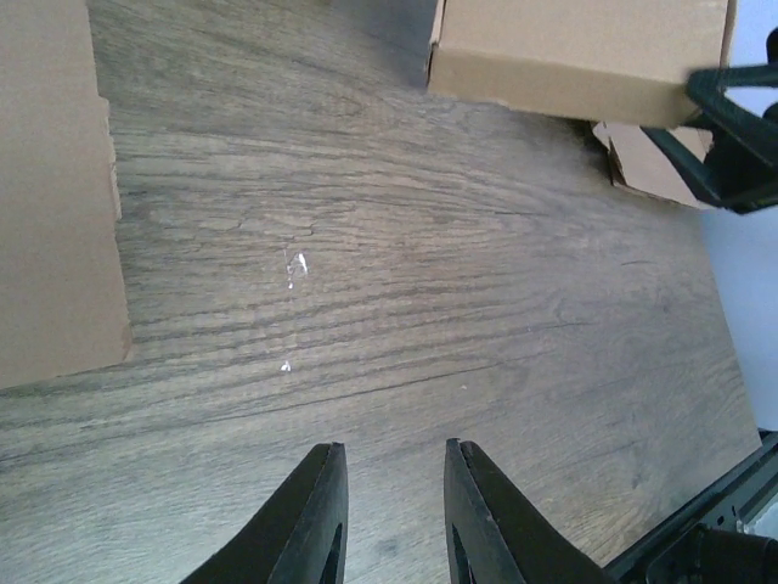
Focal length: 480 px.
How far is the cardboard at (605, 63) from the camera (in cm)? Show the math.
Real size ≈ 17.5 cm
Endpoints: (428, 63), (717, 63)
Size in the image = 717 - 428 = 289 px
Depth = focal length · real size / size in the image = 480 · 17.5 / 289 = 29.1 cm
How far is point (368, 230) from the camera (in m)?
0.32
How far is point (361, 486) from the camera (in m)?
0.28
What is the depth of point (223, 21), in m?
0.29
